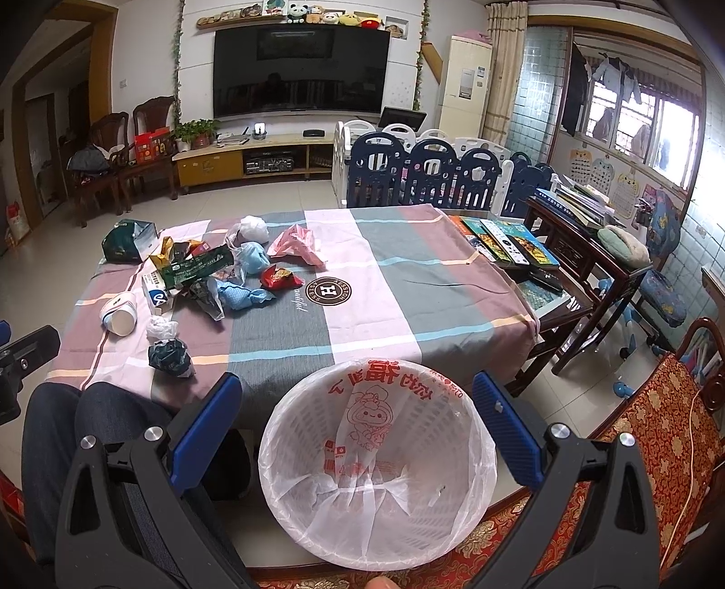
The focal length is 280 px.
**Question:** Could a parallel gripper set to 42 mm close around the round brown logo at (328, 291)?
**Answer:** No

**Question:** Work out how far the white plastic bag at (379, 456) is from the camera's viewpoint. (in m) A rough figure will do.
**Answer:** 0.43 m

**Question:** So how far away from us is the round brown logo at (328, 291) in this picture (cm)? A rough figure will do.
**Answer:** 50 cm

